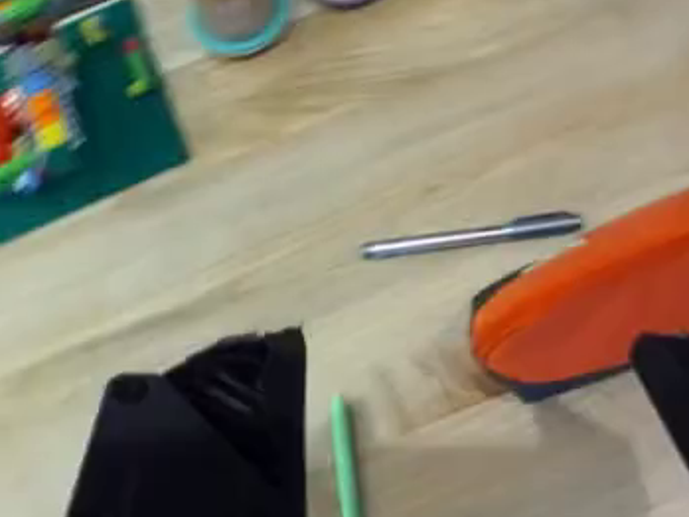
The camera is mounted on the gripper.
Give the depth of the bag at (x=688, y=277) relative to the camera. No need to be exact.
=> 15 in
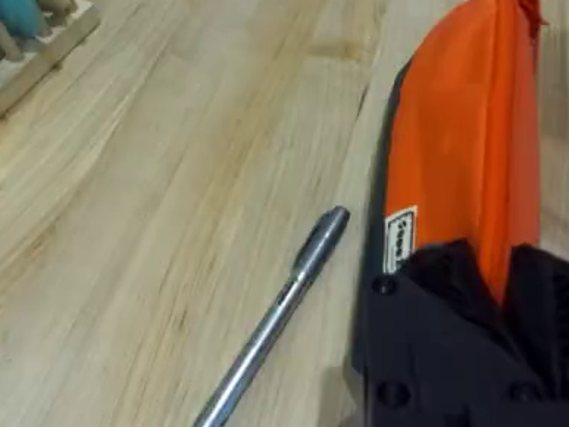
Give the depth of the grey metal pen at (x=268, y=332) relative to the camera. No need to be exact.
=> 10 in
